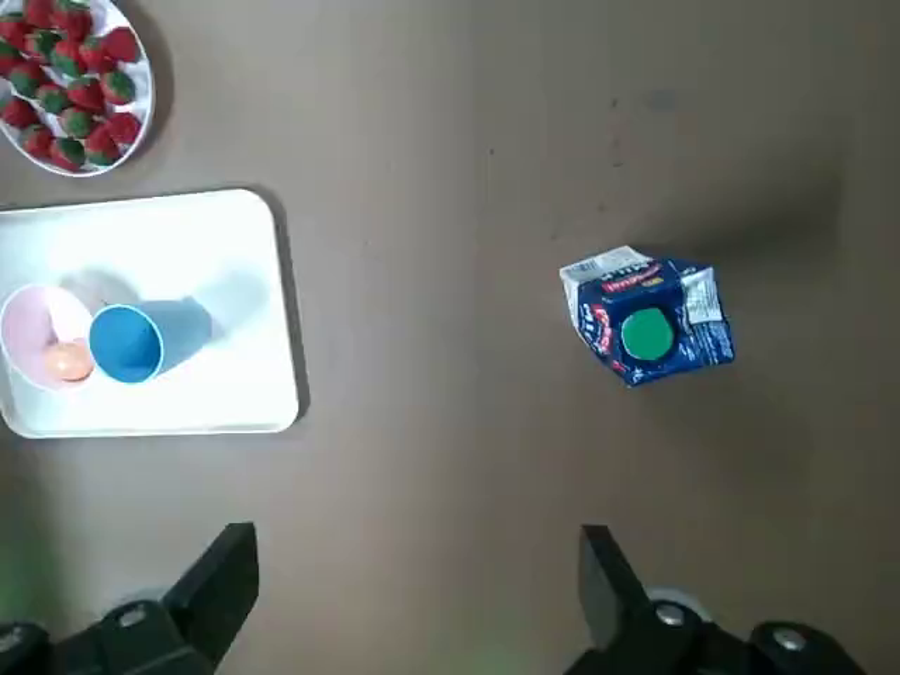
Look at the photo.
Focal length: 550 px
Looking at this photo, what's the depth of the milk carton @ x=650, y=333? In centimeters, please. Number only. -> 36.4
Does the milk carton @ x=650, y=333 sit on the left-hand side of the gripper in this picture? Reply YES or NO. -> NO
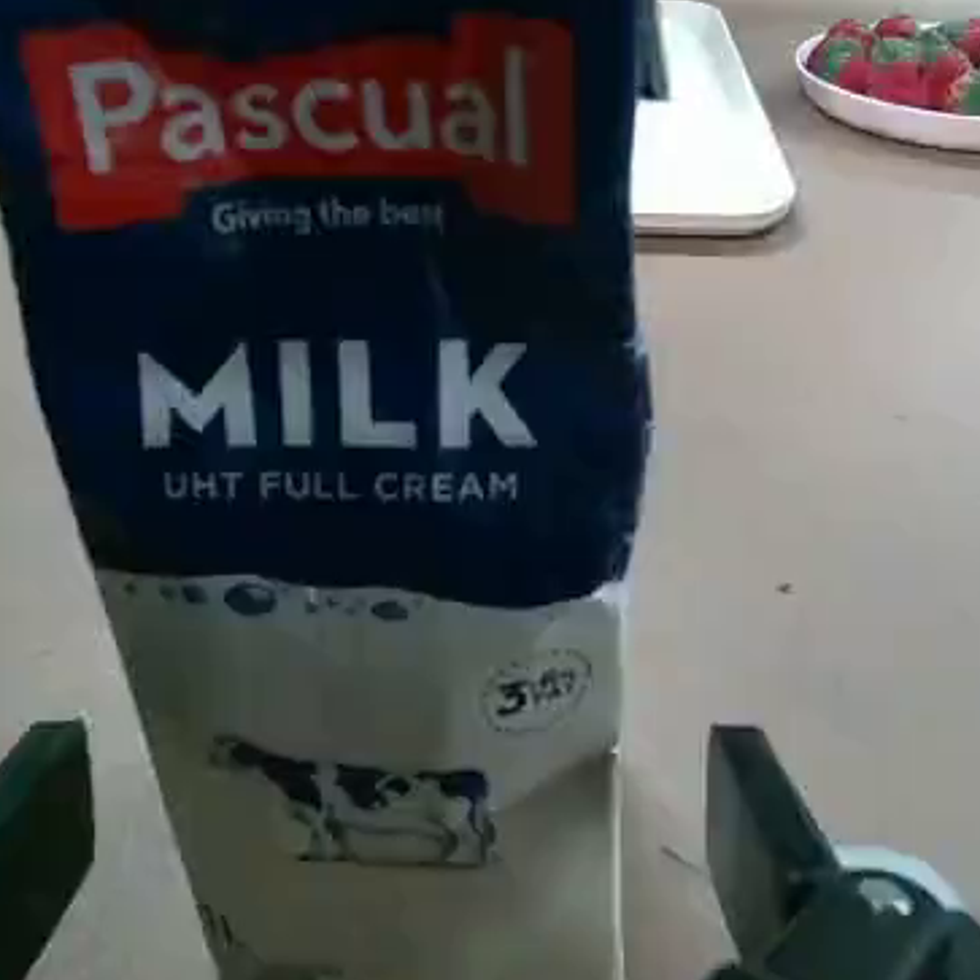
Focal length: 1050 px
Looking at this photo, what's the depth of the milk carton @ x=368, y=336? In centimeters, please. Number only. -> 10.6
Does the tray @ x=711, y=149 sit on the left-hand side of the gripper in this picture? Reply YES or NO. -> NO
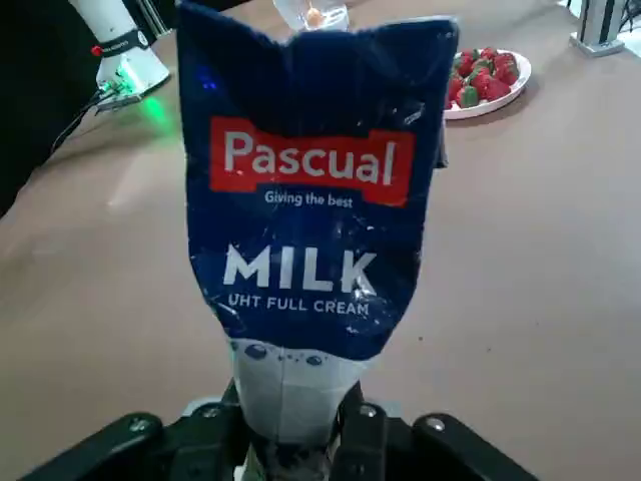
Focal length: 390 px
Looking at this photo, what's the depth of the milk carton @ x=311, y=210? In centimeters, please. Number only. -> 8.6
